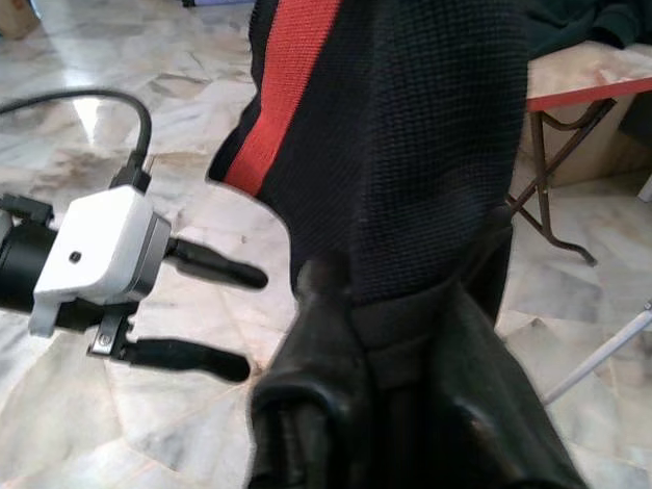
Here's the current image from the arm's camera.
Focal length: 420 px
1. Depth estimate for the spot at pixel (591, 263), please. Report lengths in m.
1.210m
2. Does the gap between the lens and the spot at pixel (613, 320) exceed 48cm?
yes
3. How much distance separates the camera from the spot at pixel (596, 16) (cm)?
52.8cm
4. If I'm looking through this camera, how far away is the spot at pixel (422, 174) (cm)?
6.1cm
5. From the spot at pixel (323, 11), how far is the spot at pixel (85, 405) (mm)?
1111mm
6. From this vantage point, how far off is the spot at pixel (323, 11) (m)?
0.098m
